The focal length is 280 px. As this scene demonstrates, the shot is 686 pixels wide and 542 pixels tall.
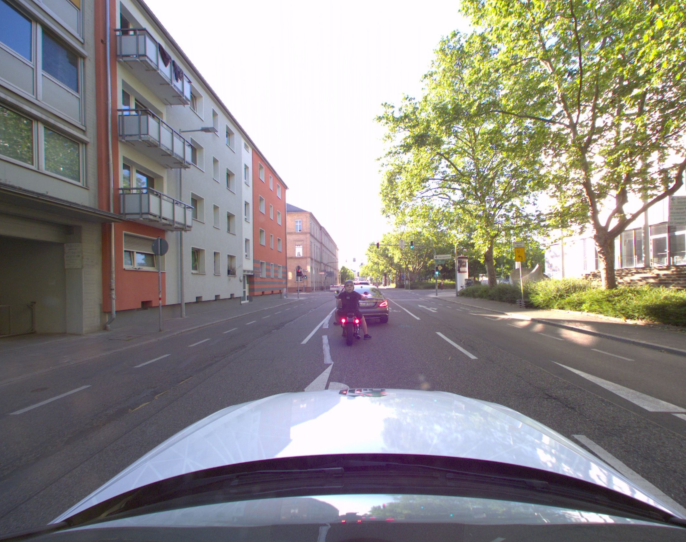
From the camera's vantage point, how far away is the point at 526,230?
18.6 meters

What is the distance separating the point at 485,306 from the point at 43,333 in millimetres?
18974

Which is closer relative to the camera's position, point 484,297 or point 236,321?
point 236,321

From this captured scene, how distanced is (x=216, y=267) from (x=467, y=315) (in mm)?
14252

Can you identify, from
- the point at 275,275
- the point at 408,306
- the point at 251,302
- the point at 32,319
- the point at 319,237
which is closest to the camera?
the point at 32,319

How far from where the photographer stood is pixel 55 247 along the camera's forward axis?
9638mm

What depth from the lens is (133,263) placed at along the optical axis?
1153cm

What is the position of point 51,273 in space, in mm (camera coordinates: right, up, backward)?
(-9250, -93, -9605)

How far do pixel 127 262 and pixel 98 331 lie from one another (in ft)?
9.12

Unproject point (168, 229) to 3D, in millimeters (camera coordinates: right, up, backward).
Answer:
(-7435, 1726, -12658)

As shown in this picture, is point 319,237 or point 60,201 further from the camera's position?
point 319,237

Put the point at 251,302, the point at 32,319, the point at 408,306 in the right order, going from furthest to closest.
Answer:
1. the point at 251,302
2. the point at 408,306
3. the point at 32,319

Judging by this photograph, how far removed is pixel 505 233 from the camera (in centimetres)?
2010

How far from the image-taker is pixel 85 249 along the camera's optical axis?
31.0ft

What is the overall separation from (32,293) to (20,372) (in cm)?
552

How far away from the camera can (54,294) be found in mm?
9589

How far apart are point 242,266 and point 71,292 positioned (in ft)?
37.1

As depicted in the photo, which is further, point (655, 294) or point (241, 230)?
point (241, 230)

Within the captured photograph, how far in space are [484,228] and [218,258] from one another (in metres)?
16.9

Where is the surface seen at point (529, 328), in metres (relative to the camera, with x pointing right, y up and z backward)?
(6.00, -1.84, -8.75)

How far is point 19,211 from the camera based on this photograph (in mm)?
7772

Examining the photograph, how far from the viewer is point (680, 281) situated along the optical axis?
1306 cm

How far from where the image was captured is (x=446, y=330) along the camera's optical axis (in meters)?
8.60
